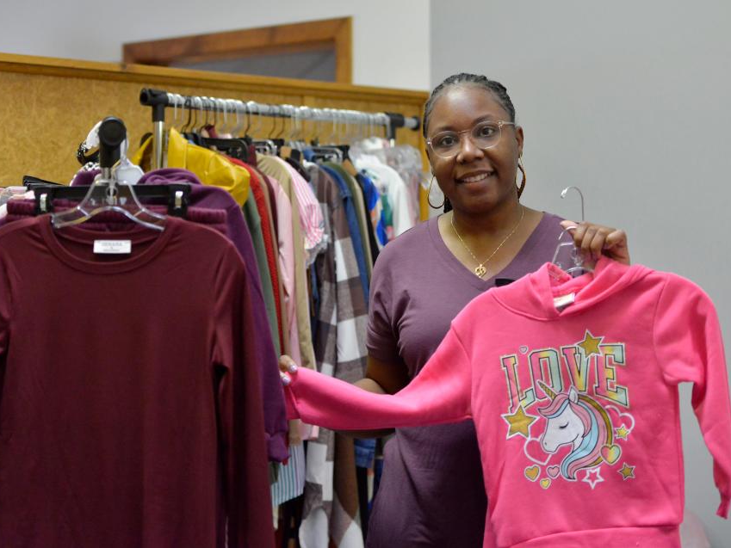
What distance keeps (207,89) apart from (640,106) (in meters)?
1.38

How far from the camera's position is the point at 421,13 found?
148 inches

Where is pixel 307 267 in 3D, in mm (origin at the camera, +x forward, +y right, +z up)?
(2556, -161, 19)

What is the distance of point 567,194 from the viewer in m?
2.60

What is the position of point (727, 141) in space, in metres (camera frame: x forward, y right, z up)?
(2.08, 0.81, 0.30)

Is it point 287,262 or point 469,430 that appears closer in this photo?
point 469,430

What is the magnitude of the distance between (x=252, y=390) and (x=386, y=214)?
4.91 feet

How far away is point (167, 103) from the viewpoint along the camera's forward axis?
8.05 ft

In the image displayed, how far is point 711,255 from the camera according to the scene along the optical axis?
2132 millimetres

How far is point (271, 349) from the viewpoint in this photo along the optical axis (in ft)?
5.17

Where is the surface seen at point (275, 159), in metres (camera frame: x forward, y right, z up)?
(2.52, -0.25, 0.31)

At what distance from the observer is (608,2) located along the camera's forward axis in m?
2.47

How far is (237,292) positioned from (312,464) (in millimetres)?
1229

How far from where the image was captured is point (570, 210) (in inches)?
103

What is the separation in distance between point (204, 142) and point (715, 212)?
129cm

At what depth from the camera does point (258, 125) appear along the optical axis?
123 inches

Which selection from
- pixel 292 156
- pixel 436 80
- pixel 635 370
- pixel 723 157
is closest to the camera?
pixel 635 370

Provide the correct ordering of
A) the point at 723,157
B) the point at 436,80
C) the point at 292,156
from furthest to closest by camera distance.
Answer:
the point at 436,80 → the point at 292,156 → the point at 723,157

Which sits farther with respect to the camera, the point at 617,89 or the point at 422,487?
the point at 617,89

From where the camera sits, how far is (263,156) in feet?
8.35

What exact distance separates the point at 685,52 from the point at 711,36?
0.30ft

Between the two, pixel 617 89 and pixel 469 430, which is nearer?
pixel 469 430

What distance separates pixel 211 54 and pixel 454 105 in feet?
9.27
